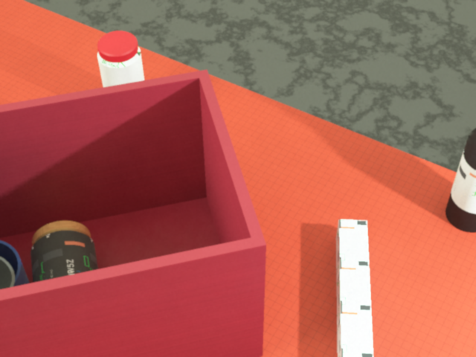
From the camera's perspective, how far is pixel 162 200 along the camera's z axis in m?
1.035

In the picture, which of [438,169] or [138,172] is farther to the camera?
[438,169]

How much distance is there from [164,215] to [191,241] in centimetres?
5.7

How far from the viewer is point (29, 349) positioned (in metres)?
0.766

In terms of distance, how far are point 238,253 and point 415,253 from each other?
0.347 m

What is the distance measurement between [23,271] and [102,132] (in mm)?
186

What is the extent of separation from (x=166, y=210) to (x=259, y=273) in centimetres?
30.0

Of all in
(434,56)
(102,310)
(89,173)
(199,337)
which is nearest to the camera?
(102,310)

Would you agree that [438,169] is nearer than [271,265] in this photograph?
No

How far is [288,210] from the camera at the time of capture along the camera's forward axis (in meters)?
1.041

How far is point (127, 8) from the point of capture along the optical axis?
2.884 metres

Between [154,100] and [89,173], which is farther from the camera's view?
[89,173]

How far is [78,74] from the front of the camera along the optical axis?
1.226m

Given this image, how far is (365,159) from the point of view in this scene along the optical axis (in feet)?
3.610

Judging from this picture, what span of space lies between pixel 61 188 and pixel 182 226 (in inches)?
6.52

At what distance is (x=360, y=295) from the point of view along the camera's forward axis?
0.903m

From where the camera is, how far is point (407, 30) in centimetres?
278.3

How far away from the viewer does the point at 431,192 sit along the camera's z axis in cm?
105.9

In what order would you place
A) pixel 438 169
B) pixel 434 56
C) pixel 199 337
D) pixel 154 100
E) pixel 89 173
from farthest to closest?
pixel 434 56, pixel 438 169, pixel 89 173, pixel 154 100, pixel 199 337

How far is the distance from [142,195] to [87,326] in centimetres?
28.5

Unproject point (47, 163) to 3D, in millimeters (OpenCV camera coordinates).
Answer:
(-231, -18, 931)

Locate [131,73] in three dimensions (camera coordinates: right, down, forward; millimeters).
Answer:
(-150, -148, 1083)

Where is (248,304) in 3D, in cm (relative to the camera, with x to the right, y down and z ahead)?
(1.1, 13.2, 80.6)
